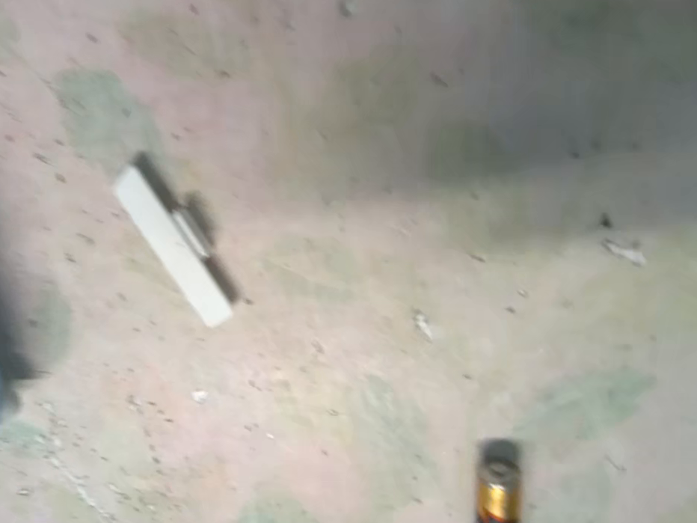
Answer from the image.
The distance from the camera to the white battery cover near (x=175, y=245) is 175 millimetres.
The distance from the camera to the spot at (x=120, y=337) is 193 millimetres.
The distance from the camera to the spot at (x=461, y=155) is 150 millimetres.
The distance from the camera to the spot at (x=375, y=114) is 152 millimetres.
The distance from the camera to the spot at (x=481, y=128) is 148 millimetres.
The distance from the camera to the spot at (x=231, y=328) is 182 millimetres.
